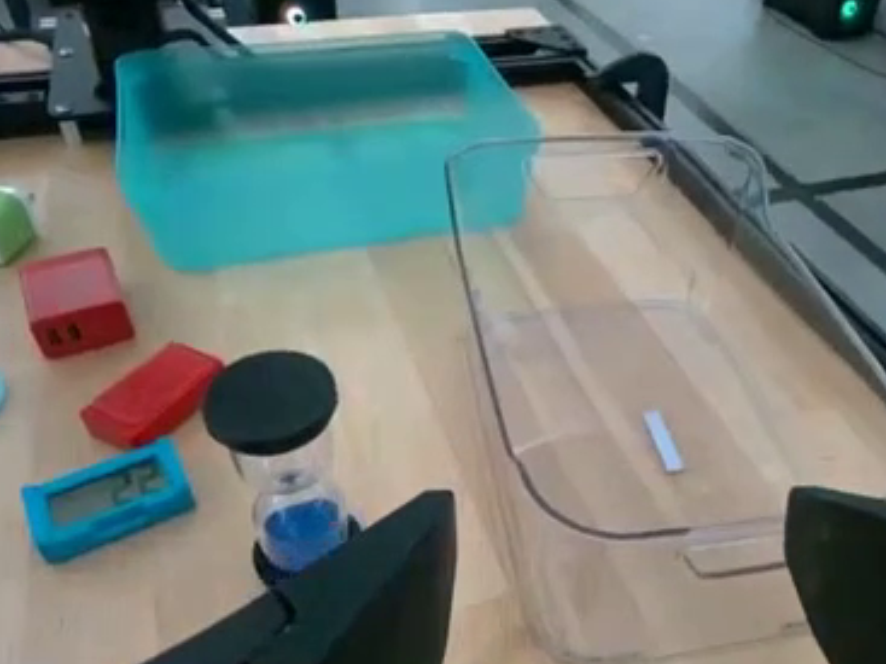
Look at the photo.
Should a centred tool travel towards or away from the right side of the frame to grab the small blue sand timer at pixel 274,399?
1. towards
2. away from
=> 2
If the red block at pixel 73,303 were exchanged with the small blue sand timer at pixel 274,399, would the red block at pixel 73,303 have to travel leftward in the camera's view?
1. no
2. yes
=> 1
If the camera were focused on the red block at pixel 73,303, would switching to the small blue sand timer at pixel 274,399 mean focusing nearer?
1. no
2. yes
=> 2
